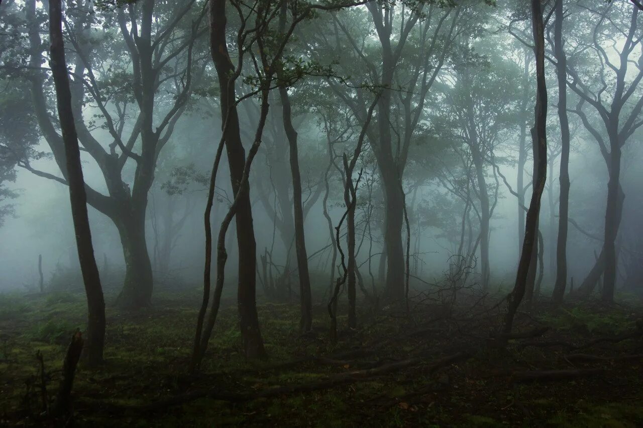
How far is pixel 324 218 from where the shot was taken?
186 feet

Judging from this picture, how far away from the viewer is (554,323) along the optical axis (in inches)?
377

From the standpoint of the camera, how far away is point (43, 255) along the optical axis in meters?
59.2

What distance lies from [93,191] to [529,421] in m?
14.2

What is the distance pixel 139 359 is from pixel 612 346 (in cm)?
966

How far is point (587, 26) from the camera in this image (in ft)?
64.0

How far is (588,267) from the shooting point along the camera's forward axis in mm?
39000

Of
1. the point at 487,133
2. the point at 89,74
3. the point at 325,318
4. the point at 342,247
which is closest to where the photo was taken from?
the point at 325,318

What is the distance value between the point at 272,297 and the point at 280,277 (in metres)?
0.90

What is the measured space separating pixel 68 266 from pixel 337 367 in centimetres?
4869

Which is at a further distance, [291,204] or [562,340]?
[291,204]

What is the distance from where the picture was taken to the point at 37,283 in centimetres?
2905

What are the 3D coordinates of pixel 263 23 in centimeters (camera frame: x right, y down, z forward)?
(-108, -356, 713)

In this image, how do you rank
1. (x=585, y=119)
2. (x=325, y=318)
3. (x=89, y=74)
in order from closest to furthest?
1. (x=325, y=318)
2. (x=89, y=74)
3. (x=585, y=119)

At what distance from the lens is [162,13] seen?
16.6 m

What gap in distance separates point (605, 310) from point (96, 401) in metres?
13.4

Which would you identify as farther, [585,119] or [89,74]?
[585,119]

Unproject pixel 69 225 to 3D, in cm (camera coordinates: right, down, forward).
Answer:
(-2806, 123, 4234)

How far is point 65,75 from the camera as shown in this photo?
7.64m

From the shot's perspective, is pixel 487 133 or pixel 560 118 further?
pixel 487 133

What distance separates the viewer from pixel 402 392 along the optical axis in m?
6.18

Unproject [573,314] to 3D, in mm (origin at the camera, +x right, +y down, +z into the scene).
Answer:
(6102, 2433, 9227)

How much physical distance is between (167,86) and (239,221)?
26.7 metres
